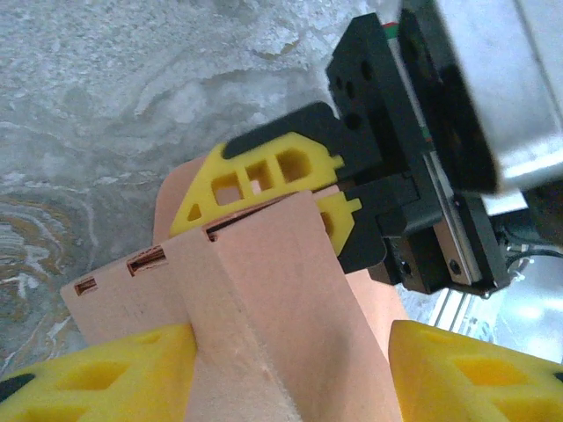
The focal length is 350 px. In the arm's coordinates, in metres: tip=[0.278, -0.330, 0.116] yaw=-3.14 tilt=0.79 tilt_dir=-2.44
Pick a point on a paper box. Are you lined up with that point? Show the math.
Paper box: pixel (281, 290)
Spot straight below the gripper: (290, 341)
Error right in the picture ≈ -0.007 m
Error up in the picture ≈ 0.015 m
Picture right, in the arm's axes = (cos(yaw), sin(yaw)) = (cos(-3.14), sin(-3.14)) = (-1.000, -0.002)
Picture up, in the arm's axes = (-sin(yaw), cos(yaw)) = (0.002, -1.000)
Move = error right × picture right + error up × picture up = -0.007 × (-1.000, -0.002) + 0.015 × (0.002, -1.000) = (0.007, -0.015) m
Goal = tip + move = (0.278, -0.330) + (0.007, -0.015) = (0.285, -0.345) m
Distance to move = √(0.007² + (-0.015)²) = 0.017 m
Lined up (within 0.02 m)? 0.017 < 0.02, so yes
